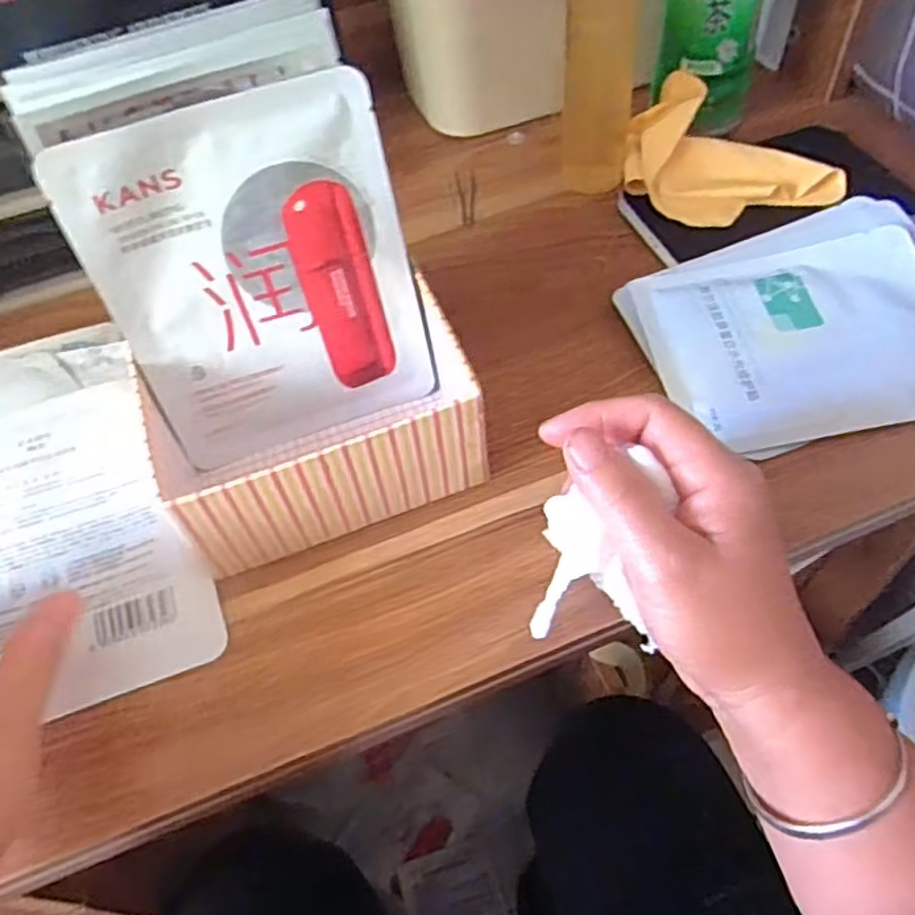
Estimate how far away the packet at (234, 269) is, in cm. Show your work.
Opposite edges: (186, 106), (285, 446)
Real size: about 16.4 cm
Apparent size = sqrt((285 - 186)^2 + (446 - 106)^2) = 354 px
Focal length: about 750 px
Distance from the camera = focal length * real size / apparent size = 750 * 16.4 / 354 = 34.7 cm
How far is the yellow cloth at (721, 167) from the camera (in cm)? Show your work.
Opposite edges: (663, 85), (842, 200)
Real size: about 13.3 cm
Apparent size = sqrt((842 - 663)^2 + (200 - 85)^2) = 213 px
Distance from the camera = focal length * real size / apparent size = 750 * 13.3 / 213 = 46.8 cm
